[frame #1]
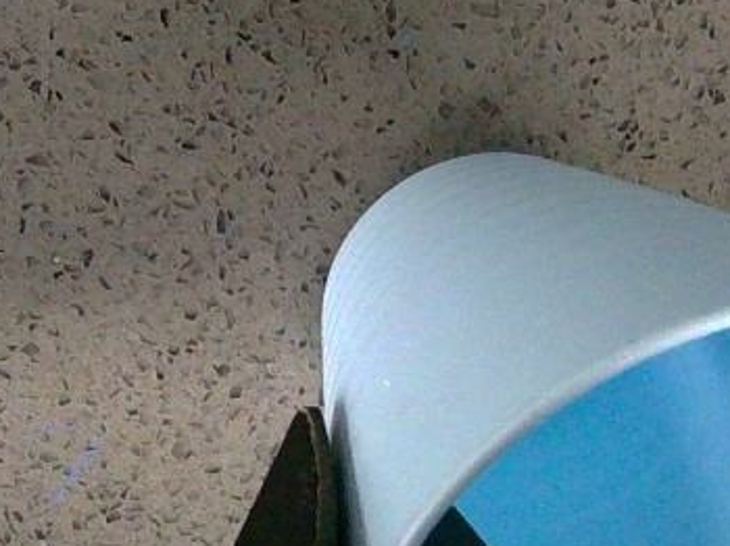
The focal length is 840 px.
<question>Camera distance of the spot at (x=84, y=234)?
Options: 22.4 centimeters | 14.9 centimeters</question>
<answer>14.9 centimeters</answer>
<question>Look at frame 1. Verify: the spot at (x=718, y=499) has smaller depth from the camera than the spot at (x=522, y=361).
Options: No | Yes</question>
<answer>No</answer>
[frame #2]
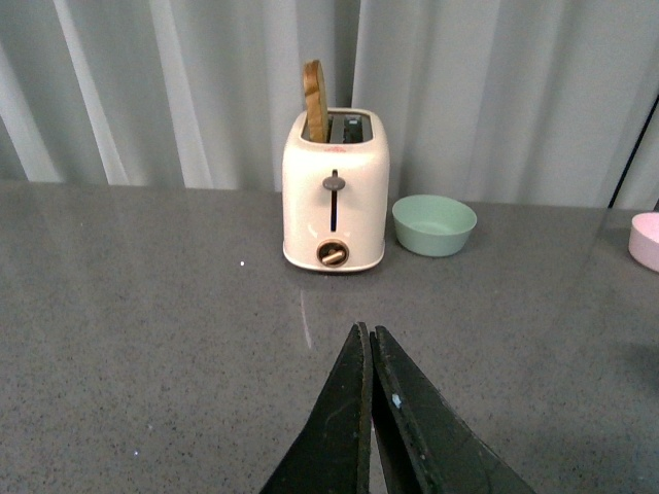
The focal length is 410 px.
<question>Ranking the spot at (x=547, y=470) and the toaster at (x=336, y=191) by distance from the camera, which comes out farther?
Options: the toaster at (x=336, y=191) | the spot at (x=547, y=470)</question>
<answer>the toaster at (x=336, y=191)</answer>
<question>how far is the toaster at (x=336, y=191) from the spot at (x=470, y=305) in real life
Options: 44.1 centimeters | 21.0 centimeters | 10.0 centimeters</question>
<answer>21.0 centimeters</answer>
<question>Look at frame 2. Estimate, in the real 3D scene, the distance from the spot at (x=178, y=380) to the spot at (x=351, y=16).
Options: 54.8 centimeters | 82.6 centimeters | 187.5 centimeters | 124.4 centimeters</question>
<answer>54.8 centimeters</answer>
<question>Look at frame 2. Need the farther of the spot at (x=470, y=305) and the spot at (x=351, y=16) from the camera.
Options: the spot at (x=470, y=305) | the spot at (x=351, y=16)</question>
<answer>the spot at (x=351, y=16)</answer>
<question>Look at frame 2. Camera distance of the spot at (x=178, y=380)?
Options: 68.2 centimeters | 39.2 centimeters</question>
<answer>39.2 centimeters</answer>
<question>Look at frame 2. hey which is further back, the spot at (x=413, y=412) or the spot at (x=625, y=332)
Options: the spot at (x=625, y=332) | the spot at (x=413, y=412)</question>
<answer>the spot at (x=625, y=332)</answer>
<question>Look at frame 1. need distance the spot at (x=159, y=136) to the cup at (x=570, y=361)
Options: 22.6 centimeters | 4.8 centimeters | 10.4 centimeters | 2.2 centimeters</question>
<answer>10.4 centimeters</answer>
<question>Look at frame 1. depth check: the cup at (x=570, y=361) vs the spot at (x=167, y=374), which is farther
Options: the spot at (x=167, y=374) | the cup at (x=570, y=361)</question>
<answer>the spot at (x=167, y=374)</answer>
